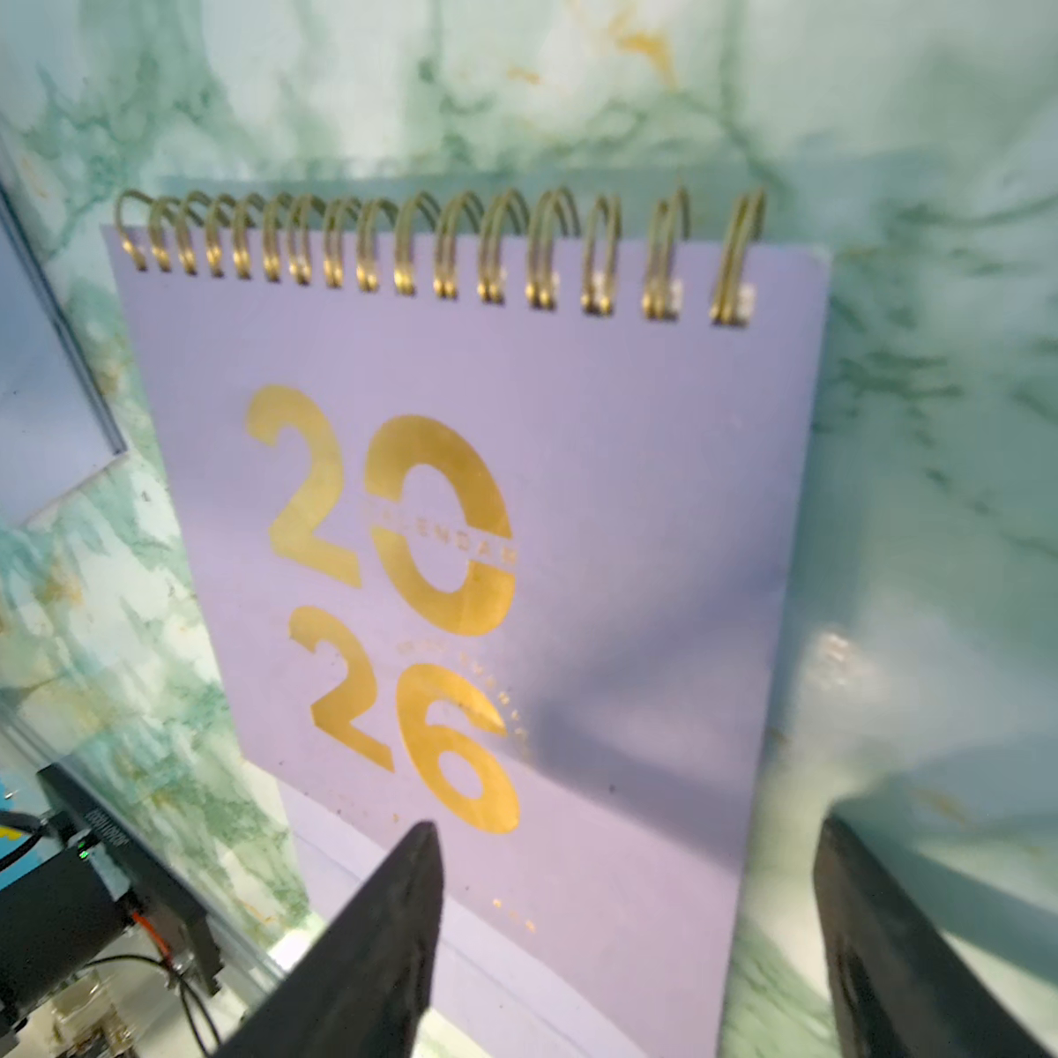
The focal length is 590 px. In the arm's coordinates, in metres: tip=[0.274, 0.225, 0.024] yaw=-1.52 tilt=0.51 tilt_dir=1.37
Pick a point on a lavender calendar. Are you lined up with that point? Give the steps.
Lavender calendar: pixel (488, 497)
Going straight down, the gripper lands at: (651, 797)
Error right in the picture ≈ -0.029 m
Error up in the picture ≈ 0.050 m
Picture right, in the arm's axes = (cos(yaw), sin(yaw)) = (cos(-1.52), sin(-1.52)) = (0.051, -0.999)
Picture up, in the arm's axes = (-sin(yaw), cos(yaw)) = (0.999, 0.051)
Move = error right × picture right + error up × picture up = -0.029 × (0.051, -0.999) + 0.050 × (0.999, 0.051) = (0.048, 0.032) m
Goal = tip + move = (0.274, 0.225) + (0.048, 0.032) = (0.322, 0.257) m
Length of the move = √(0.048² + 0.032²) = 0.058 m
Lined up (within 0.02 m)? 0.058 ≥ 0.02, so no
